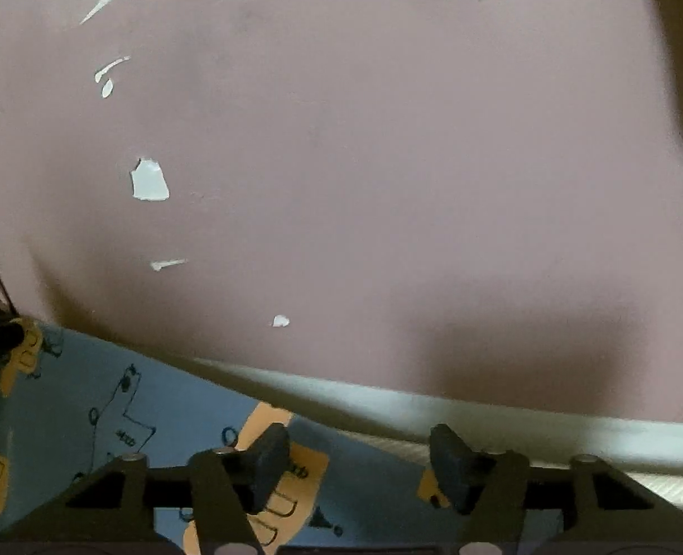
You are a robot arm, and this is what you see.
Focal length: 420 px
Check whether the distance from the camera to the point at (580,324) exceeds 35 centimeters.
Answer:
no
What's the range from the camera to the pale ledge located at (522,423)? Reply in plain English.
Answer:
I'd estimate 18.4 centimeters.
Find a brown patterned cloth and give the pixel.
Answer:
I can't spot any brown patterned cloth.
